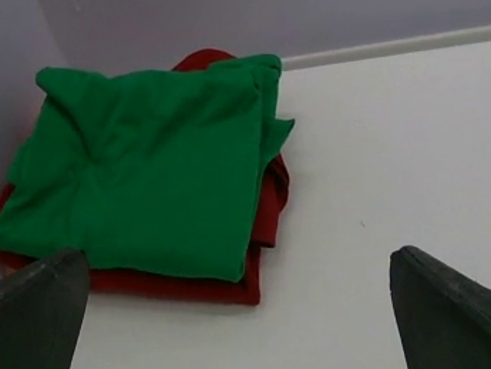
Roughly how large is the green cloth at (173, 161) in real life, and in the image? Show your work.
Real span ≈ 19.7 cm
Opposite edges: (23, 146), (263, 170)
Span in the image = √((263 − 23)² + (170 − 146)²) = 241 px
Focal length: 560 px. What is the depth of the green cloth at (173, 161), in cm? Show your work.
Distance from the camera = focal length × real span / span in the image = 560 × 19.7 / 241 = 45.8 cm
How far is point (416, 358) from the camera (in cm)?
12.7
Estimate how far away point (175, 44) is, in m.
0.665
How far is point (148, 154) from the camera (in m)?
0.456
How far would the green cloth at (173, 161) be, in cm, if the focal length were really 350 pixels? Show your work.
Distance from the camera = focal length × real span / span in the image = 350 × 19.7 / 241 = 28.6 cm
